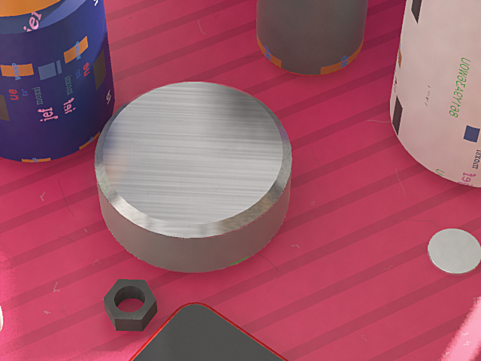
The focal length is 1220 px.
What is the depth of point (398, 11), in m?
0.618
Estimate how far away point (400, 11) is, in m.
0.618
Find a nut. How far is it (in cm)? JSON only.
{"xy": [126, 292], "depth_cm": 51.3}
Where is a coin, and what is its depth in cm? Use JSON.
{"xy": [454, 252], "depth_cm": 53.0}
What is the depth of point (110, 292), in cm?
50.7
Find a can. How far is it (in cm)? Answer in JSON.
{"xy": [193, 176], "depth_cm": 51.2}
